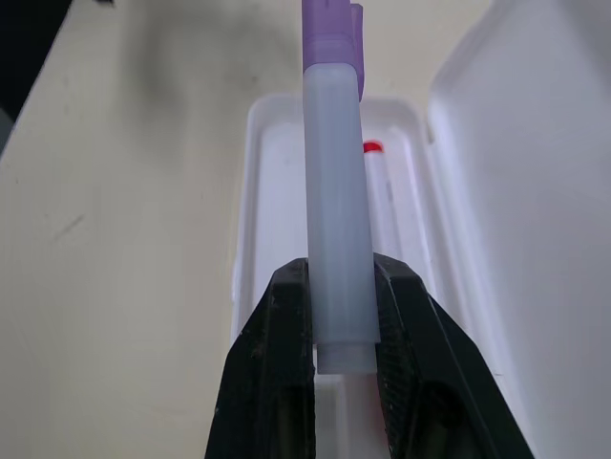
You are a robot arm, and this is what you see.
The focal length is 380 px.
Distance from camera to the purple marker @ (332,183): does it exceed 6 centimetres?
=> yes
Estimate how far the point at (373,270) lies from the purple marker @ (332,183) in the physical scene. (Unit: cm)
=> About 2.3 centimetres apart.
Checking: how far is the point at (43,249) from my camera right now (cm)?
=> Maybe 18.5 centimetres.
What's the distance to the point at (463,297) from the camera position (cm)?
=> Around 17.3 centimetres.
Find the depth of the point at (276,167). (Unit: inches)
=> Somewhere near 8.3 inches.
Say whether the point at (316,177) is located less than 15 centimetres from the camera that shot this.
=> yes
